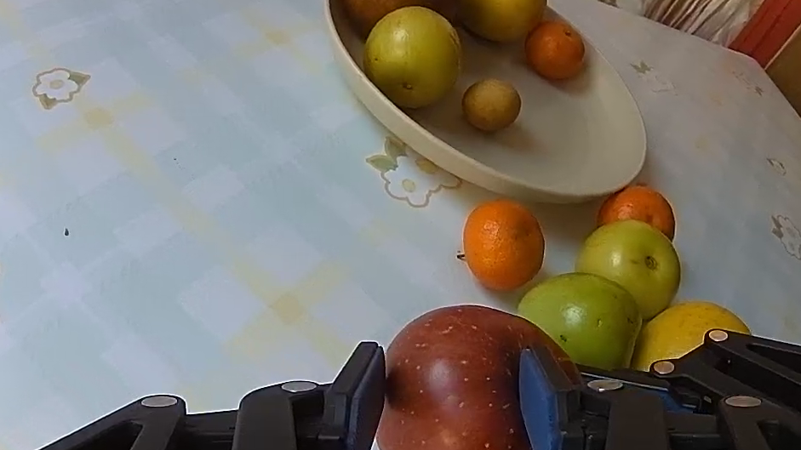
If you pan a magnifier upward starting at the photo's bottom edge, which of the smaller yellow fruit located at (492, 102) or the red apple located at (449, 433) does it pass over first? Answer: The red apple.
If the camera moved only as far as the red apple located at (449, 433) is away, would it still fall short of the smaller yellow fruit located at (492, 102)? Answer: Yes.
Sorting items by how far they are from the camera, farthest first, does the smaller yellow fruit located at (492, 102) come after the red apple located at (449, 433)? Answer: No.
